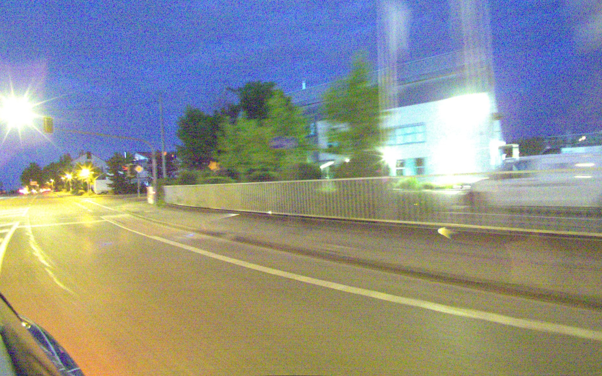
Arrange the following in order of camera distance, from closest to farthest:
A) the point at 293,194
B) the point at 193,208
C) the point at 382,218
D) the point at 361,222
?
the point at 382,218 → the point at 361,222 → the point at 293,194 → the point at 193,208

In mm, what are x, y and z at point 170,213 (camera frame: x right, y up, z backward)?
(-7446, -1509, -18501)

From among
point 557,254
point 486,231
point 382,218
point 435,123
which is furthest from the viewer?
point 435,123

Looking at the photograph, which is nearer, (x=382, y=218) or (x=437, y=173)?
(x=437, y=173)

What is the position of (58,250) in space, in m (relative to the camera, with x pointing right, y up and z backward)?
(-6.21, -1.62, -8.16)

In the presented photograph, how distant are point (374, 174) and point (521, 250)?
13.6 ft

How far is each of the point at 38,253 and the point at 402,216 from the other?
9.90 meters

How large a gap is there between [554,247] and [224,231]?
8.44 meters

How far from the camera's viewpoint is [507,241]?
6384 millimetres

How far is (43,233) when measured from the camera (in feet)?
39.4

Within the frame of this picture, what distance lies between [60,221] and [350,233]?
52.6 ft

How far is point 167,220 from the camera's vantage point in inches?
580

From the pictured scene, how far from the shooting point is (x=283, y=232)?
9.31 metres

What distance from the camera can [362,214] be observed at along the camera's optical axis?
9564mm

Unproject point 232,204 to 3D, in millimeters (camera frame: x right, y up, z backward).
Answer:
(-2959, -779, -14529)

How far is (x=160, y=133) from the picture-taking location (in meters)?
32.7

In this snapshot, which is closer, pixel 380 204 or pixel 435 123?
pixel 380 204

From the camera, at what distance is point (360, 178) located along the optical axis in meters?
8.93

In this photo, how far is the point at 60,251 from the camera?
7.92m

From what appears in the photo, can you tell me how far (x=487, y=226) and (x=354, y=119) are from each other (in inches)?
206

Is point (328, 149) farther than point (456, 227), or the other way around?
point (328, 149)

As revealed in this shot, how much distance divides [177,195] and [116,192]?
125 feet

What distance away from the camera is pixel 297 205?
1092 centimetres
